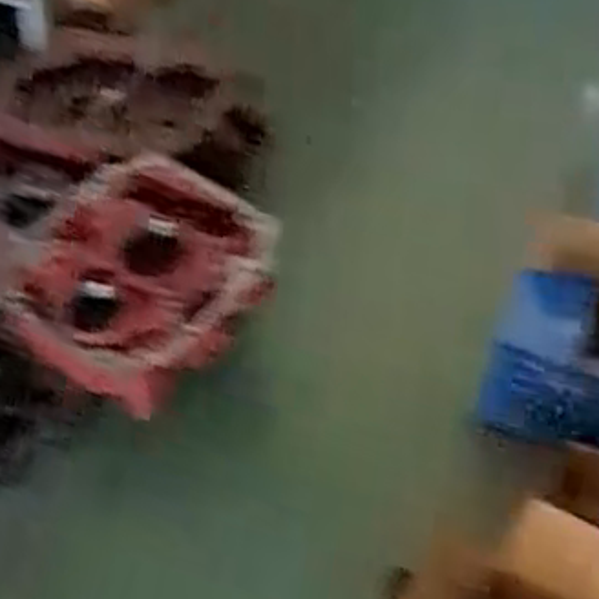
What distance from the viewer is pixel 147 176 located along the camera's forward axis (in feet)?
6.017

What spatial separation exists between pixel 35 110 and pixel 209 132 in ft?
1.030

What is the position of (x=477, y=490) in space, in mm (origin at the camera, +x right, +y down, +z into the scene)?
(266, 286, 1816)

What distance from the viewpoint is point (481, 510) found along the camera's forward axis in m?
1.775

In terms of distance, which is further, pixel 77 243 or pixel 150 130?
pixel 150 130

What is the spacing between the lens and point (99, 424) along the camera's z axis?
5.891 ft

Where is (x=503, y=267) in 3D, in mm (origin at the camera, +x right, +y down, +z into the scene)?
(325, -50, 1976)

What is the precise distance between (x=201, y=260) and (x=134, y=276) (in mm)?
102

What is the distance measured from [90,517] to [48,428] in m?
0.155

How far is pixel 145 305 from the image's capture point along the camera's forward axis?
1.724m

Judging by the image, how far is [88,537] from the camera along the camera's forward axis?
166.9cm

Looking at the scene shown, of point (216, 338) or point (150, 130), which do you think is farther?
point (150, 130)

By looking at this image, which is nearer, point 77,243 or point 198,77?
point 77,243

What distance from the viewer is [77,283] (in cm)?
175.8

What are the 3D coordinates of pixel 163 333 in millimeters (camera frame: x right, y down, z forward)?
(-193, 48, 1716)

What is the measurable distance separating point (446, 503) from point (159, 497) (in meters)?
0.426

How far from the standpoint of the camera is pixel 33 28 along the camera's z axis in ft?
7.451

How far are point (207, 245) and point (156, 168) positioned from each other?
169 mm

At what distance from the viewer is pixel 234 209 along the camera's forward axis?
187.1 cm

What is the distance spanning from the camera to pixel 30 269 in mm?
1775

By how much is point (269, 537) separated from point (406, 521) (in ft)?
0.664
